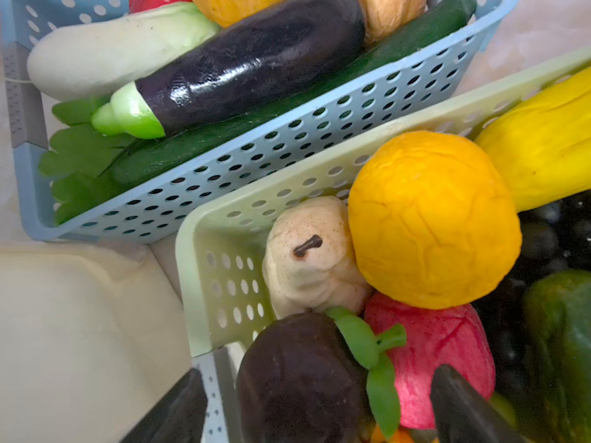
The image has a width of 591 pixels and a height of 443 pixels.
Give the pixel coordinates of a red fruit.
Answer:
(433, 356)

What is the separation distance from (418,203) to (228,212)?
96 millimetres

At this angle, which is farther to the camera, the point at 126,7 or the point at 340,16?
the point at 126,7

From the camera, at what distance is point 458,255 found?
103 millimetres

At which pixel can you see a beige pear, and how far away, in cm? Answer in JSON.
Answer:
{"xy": [309, 256], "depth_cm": 13.4}

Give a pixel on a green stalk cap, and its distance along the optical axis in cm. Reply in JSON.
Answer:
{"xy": [383, 384], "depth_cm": 11.4}

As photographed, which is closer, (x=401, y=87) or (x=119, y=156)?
(x=401, y=87)

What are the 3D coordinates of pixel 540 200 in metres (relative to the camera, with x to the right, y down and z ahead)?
(0.119, -0.009, 0.138)

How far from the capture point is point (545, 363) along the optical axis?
0.130m

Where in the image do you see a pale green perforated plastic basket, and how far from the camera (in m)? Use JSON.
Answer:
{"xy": [225, 233], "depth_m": 0.176}

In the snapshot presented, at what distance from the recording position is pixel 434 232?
0.341 ft

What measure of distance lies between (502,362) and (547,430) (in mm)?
37

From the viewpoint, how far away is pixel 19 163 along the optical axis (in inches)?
7.64

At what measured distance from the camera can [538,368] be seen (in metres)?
0.139

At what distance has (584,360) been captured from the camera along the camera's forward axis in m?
0.115

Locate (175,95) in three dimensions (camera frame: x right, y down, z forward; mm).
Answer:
(-61, -61, 159)

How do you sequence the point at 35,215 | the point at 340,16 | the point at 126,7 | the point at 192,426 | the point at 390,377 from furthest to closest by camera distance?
1. the point at 126,7
2. the point at 35,215
3. the point at 340,16
4. the point at 390,377
5. the point at 192,426

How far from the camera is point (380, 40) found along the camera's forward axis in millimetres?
167

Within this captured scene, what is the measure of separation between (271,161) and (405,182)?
0.094m

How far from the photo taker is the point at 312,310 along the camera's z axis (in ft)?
0.472
